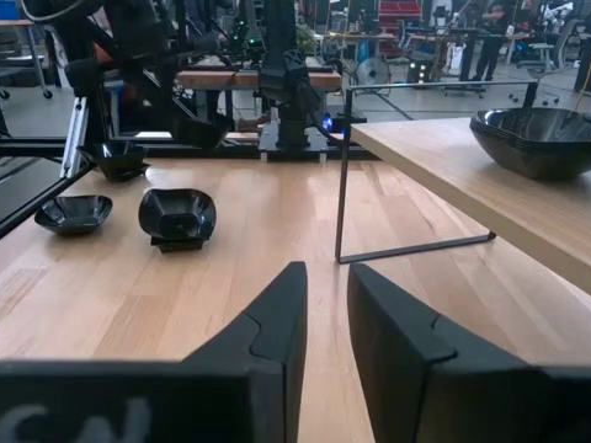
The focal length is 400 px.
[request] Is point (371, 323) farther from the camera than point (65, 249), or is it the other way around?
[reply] Point (65, 249).
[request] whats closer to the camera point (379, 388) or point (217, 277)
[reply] Point (379, 388).
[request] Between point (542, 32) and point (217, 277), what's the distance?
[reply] About 442.4 cm.
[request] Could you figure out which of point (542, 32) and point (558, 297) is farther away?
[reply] Point (542, 32).
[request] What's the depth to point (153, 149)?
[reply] About 82.6 cm.
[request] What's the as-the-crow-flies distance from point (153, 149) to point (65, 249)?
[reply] About 38.4 cm.
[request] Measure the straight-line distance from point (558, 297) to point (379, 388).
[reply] About 42.3 cm.
